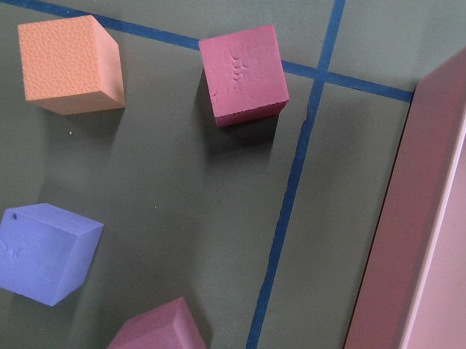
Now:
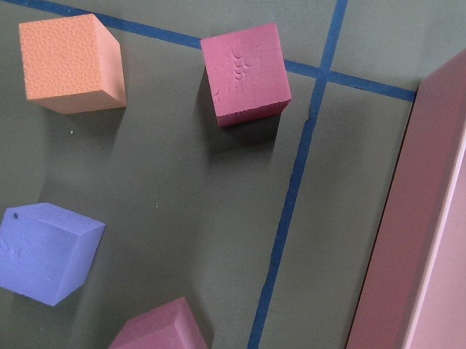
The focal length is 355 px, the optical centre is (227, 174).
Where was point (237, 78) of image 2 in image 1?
[235, 78]
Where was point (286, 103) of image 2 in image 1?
[284, 104]
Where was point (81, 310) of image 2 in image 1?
[80, 310]
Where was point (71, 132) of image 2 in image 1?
[70, 133]
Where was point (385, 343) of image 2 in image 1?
[383, 342]
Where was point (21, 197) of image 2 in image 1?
[20, 197]
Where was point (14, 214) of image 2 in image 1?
[14, 214]
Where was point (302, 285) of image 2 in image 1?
[300, 285]
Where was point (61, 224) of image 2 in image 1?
[60, 224]
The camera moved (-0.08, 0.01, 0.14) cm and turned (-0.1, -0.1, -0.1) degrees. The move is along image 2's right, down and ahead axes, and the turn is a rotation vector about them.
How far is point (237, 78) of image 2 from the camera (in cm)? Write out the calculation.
In image 1: (235, 78)
Lens distortion: small
Without the rotation = (235, 78) rotated by (0.1, 0.1, 0.1) degrees = (236, 77)
Parallax in x = 236 - 237 = -1 px, too small to triangulate
Depth by eye: about 27.4 cm
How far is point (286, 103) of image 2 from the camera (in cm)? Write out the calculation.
In image 1: (284, 104)
Lens distortion: small
Without the rotation = (284, 104) rotated by (0.1, 0.1, 0.1) degrees = (285, 103)
Parallax in x = 285 - 286 = -1 px, too small to triangulate
Depth by eye: about 28.5 cm
